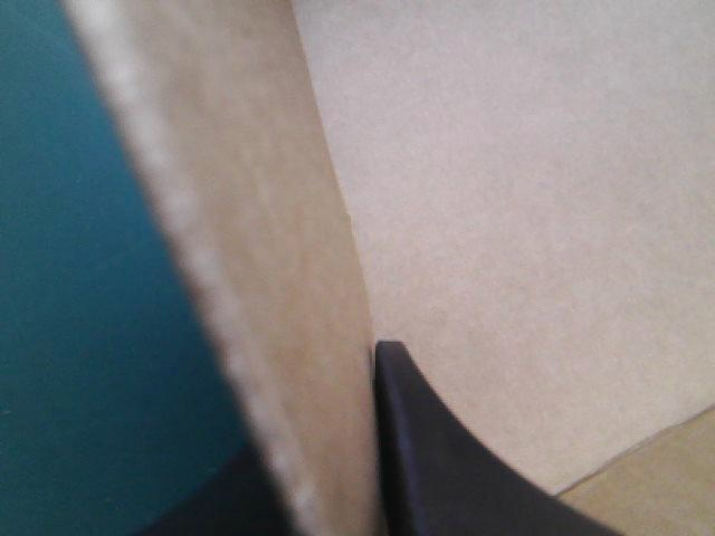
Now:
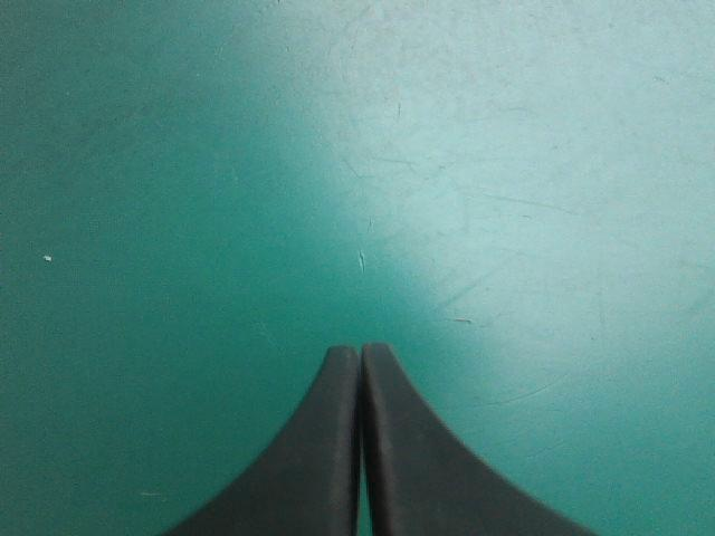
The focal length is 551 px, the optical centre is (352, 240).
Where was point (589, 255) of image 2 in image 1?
out of view
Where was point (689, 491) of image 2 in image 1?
out of view
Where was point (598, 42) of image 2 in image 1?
out of view
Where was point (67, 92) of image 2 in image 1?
out of view
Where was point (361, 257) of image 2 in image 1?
out of view
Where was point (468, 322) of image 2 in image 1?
out of view
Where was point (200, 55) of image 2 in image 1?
out of view
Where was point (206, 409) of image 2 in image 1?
out of view
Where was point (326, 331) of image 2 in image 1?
out of view
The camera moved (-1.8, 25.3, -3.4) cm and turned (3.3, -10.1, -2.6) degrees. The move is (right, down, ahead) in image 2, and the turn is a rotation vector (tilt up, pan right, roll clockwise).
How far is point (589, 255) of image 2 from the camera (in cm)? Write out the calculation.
In image 1: out of view, so can't triangulate
Depth ≈ 23.2 cm
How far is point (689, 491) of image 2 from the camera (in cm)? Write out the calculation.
In image 1: out of view, so can't triangulate
Depth ≈ 22.9 cm
